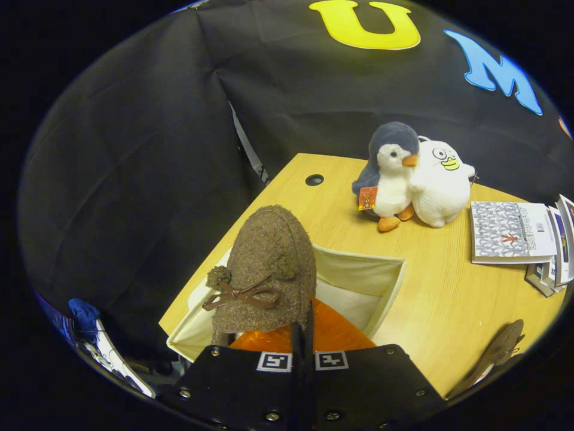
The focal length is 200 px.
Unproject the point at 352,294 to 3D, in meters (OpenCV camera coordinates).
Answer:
(0.114, 0.161, 0.307)

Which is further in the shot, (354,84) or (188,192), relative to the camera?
(188,192)

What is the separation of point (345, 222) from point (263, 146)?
2.124 ft

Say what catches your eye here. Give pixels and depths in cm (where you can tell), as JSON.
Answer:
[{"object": "open cream storage box", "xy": [360, 272]}, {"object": "brown woolly shoe", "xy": [267, 263], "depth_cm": 12.7}]

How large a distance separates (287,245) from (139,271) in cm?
89.0

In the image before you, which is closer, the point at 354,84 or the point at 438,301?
the point at 438,301

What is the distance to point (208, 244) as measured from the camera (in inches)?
36.78

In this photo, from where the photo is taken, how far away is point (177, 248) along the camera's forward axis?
2.656 ft

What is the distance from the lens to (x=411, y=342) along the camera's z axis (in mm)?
212

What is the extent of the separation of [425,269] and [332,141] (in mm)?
587

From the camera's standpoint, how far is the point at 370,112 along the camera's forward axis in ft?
1.684

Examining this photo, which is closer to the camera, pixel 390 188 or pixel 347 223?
pixel 390 188

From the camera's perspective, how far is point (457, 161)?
26.4 cm

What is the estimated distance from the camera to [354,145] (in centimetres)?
63.8

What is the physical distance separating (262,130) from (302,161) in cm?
29.2

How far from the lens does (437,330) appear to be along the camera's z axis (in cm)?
20.3

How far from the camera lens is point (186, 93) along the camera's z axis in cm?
56.9

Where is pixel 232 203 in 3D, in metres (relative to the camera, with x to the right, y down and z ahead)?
(-0.276, -0.073, 0.972)
